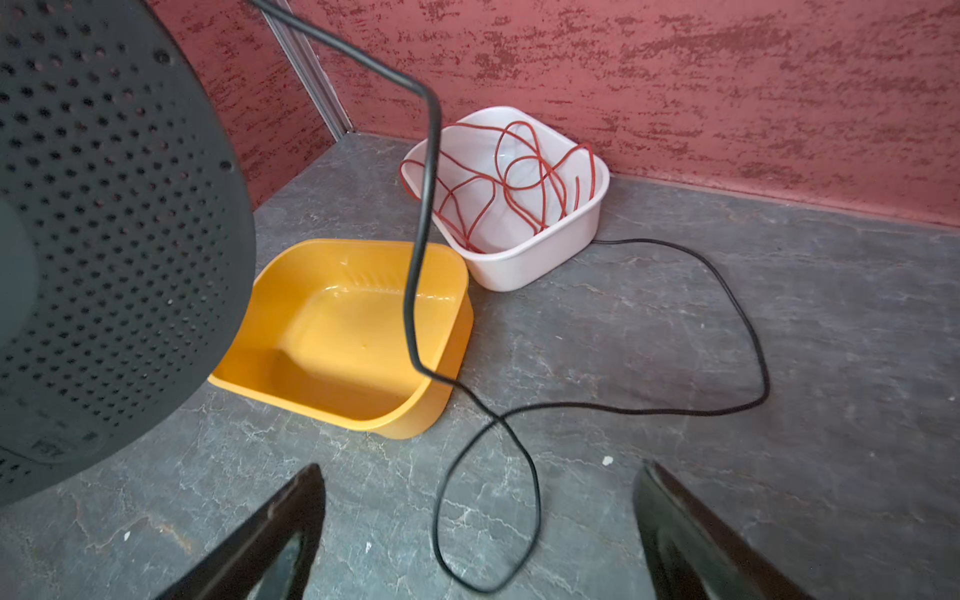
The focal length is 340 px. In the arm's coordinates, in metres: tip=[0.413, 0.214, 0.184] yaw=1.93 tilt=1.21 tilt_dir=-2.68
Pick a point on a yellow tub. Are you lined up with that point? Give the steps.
Yellow tub: pixel (441, 405)
Going straight down, the gripper lands at: (542, 555)
Error right in the picture ≈ -0.066 m
Error up in the picture ≈ 0.093 m
Picture right, in the arm's axes = (cos(yaw), sin(yaw)) = (cos(1.93), sin(1.93)) = (-0.352, 0.936)
Picture up, in the arm's axes = (-sin(yaw), cos(yaw)) = (-0.936, -0.352)
Move = error right · picture right + error up · picture up = -0.066 · (-0.352, 0.936) + 0.093 · (-0.936, -0.352) = (-0.064, -0.095) m
Target = tip + move = (0.413, 0.214) + (-0.064, -0.095) = (0.349, 0.119) m
Distance to move = √((-0.064)² + (-0.095)²) = 0.115 m
Lined up (within 0.02 m)? 0.115 ≥ 0.02, so no
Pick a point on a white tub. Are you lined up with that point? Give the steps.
White tub: pixel (540, 260)
Going straight down, the gripper lands at: (542, 555)
Error right in the picture ≈ 0.032 m
Error up in the picture ≈ 0.203 m
Picture right, in the arm's axes = (cos(yaw), sin(yaw)) = (cos(1.93), sin(1.93)) = (-0.352, 0.936)
Picture up, in the arm's axes = (-sin(yaw), cos(yaw)) = (-0.936, -0.352)
Move = error right · picture right + error up · picture up = 0.032 · (-0.352, 0.936) + 0.203 · (-0.936, -0.352) = (-0.201, -0.042) m
Target = tip + move = (0.413, 0.214) + (-0.201, -0.042) = (0.212, 0.172) m
Distance to move = √((-0.201)² + (-0.042)²) = 0.205 m
Lined up (within 0.02 m)? 0.205 ≥ 0.02, so no
